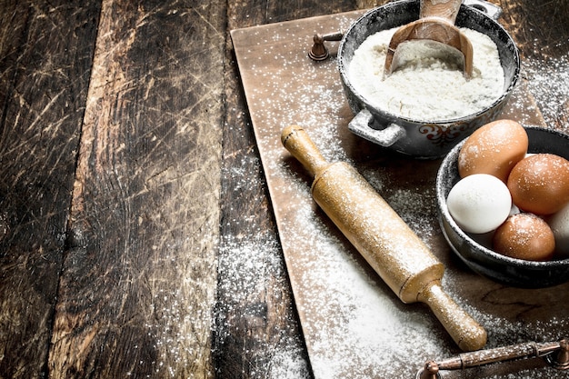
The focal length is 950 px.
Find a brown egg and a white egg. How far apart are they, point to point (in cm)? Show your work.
Brown egg: at (494, 149), depth ~ 68.4 cm
White egg: at (479, 203), depth ~ 65.9 cm
Gap across the image ~ 4.1 cm
Depth gap = 68.4 - 65.9 = 2.5 cm
Distance = sqrt(gap across the image**2 + depth gap**2) = sqrt(4.1**2 + 2.5**2) = 4.8 cm
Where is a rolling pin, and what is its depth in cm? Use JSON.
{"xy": [383, 238], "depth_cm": 70.5}
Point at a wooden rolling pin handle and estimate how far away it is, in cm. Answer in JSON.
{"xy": [454, 318], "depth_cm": 66.9}
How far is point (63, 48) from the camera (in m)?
0.962
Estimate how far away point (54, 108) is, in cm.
90.5
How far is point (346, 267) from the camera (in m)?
0.731
